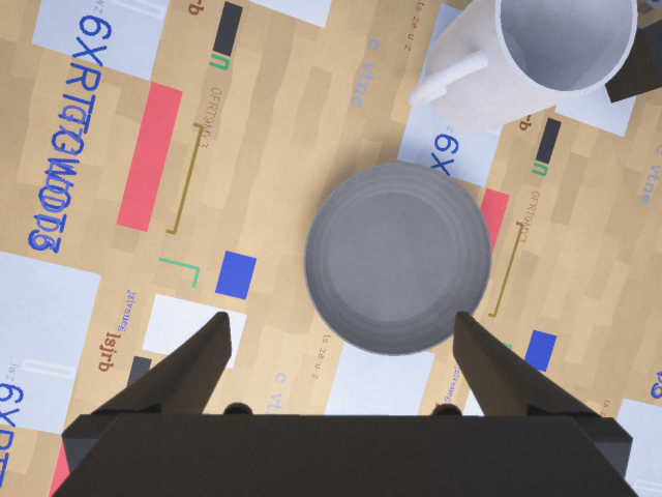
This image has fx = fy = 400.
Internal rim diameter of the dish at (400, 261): 5.6 inches
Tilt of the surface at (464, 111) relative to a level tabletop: 90 deg
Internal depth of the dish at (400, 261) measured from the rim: 0.8 inches
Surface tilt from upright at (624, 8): 0 deg
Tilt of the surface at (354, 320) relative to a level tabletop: 35 deg
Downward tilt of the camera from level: 80 deg
